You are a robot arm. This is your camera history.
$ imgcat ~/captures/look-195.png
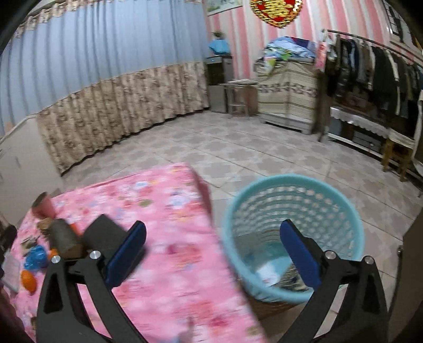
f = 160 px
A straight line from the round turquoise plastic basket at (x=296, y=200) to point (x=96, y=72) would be 2.45 m long.
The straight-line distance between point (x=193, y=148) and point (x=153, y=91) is 1.35 m.
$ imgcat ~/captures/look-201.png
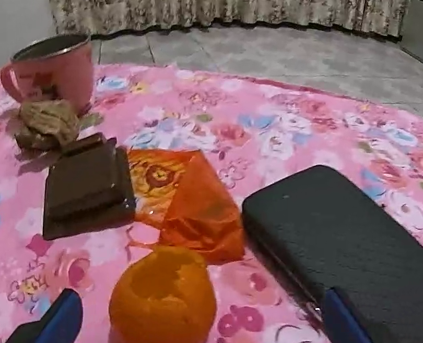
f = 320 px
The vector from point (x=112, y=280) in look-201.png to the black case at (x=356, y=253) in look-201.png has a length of 0.13 m.
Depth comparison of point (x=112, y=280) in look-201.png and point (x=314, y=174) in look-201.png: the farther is point (x=314, y=174) in look-201.png.
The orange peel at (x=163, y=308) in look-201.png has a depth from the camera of 0.11 m.
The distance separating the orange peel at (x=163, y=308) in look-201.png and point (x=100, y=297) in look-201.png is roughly 0.06 m.
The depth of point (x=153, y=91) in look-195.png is 2.17 m.
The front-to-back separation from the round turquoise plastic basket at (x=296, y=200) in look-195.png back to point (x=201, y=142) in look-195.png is 1.39 m.
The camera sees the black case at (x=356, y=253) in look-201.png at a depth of 0.16 m.
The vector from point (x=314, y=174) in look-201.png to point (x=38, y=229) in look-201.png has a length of 0.18 m.
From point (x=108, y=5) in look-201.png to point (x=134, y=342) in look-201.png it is 2.21 m.
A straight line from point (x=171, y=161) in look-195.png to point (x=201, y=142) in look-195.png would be 0.43 m long.
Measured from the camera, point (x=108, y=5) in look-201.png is 1.86 m away.
